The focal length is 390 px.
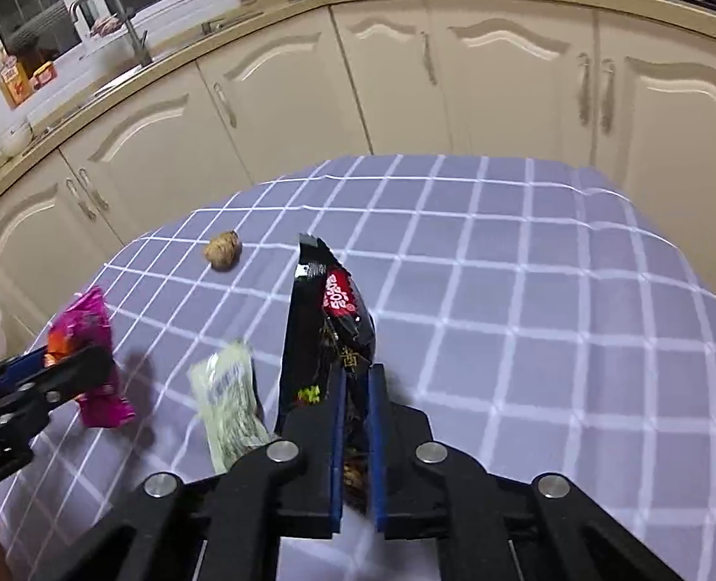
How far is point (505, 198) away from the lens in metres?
0.23

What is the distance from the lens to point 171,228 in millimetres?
320

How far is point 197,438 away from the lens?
174 millimetres

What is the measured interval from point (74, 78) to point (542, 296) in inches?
65.41

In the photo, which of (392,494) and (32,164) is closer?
(392,494)

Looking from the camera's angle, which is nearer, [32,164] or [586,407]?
[586,407]

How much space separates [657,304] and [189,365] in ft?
0.82

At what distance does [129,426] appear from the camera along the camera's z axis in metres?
0.19

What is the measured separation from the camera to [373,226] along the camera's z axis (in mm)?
243

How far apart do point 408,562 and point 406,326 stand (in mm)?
108

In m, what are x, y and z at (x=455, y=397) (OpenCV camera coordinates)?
(0.041, 0.045, 0.157)

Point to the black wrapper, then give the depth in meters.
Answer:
[332,325], 0.125 meters

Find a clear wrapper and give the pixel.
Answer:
[227,395]

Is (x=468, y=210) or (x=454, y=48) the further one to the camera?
(x=454, y=48)

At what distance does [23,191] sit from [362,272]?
3.411 ft

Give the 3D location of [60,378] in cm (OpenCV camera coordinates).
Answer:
(-13.3, 4.1, 13.6)

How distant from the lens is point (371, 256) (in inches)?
8.90

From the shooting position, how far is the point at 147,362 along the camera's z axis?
218mm

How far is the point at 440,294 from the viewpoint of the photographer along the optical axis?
0.638 feet
